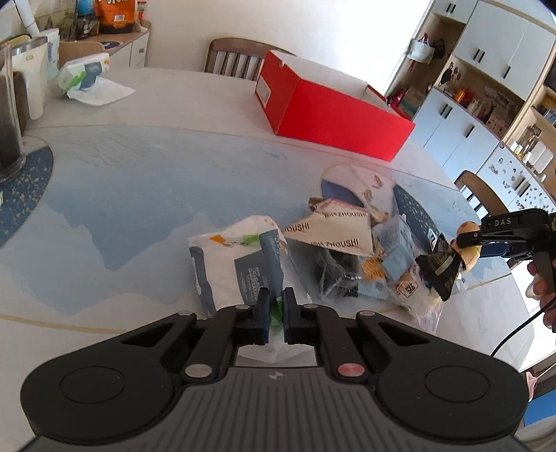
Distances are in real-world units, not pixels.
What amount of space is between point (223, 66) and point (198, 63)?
122 millimetres

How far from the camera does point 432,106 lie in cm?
209.8

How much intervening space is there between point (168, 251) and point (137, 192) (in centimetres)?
8.3

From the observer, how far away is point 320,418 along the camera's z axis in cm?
4.3

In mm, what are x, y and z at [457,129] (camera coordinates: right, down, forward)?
(1711, -956, 1854)

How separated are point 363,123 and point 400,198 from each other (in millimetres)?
149

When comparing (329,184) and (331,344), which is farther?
(329,184)

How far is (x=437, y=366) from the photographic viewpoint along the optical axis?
5.3 centimetres

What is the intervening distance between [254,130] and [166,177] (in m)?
0.19

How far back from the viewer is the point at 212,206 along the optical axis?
10.46 inches

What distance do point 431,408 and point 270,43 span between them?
1.33 meters

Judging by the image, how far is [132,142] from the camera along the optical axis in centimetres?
29.2

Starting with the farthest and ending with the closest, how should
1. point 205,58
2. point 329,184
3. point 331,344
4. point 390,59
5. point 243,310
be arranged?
point 390,59, point 205,58, point 329,184, point 243,310, point 331,344

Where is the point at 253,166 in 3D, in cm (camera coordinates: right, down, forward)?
(-2.8, -8.6, 33.6)

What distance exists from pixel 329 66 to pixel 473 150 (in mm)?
1588

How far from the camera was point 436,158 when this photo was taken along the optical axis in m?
2.12

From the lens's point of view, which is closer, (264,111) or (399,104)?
(264,111)

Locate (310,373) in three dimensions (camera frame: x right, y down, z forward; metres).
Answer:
(0.009, 0.036, 0.058)

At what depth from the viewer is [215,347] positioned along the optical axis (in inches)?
2.76

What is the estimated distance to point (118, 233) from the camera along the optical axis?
8.14 inches

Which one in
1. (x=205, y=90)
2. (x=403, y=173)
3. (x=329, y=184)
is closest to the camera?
(x=329, y=184)

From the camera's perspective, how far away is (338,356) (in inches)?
2.55

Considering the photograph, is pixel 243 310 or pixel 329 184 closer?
pixel 243 310
